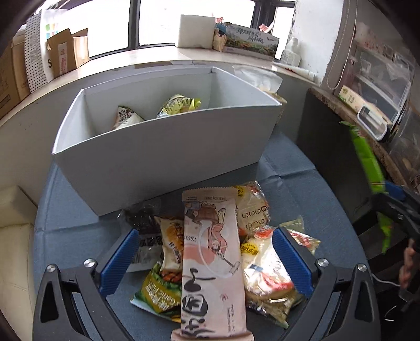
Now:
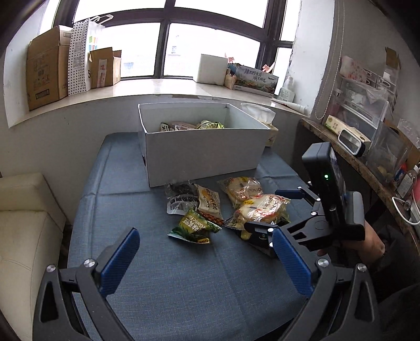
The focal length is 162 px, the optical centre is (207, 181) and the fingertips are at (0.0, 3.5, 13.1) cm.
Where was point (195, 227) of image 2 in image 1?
[163, 305]
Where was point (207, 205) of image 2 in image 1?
[176, 259]
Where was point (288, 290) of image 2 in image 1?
out of view
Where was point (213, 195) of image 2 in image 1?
[187, 234]
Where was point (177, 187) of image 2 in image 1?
[134, 217]
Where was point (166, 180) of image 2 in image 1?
[118, 203]
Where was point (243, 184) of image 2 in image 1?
[239, 201]
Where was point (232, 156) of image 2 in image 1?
[219, 153]
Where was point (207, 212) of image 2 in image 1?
[178, 274]
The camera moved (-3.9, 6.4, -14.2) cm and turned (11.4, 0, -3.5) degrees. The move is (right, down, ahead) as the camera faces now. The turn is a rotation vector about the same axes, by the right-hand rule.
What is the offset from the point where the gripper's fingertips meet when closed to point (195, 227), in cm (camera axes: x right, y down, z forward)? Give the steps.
Same point in image 1: (163, 305)
Lens distortion: too large to triangulate
Depth ≈ 23.0 cm
Right of the camera ≈ -1.8 cm
Down from the camera ≈ 6.7 cm
From the fingertips = (right, down, depth) − fingertips = (-1.8, 6.7, 23.0) − (0.0, 3.5, 13.1) = (-1.8, 3.2, 9.9) cm
Between the fingers? no
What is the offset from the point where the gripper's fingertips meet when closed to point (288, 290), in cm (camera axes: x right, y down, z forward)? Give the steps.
Same point in image 1: out of view, so can't triangulate
Depth ≈ 19.2 cm
Right of the camera ≈ 13.0 cm
Down from the camera ≈ 17.5 cm
From the fingertips = (right, down, depth) − fingertips = (13.0, 17.5, 19.2) − (0.0, 3.5, 13.1) = (13.0, 14.0, 6.1) cm
Between the fingers? no
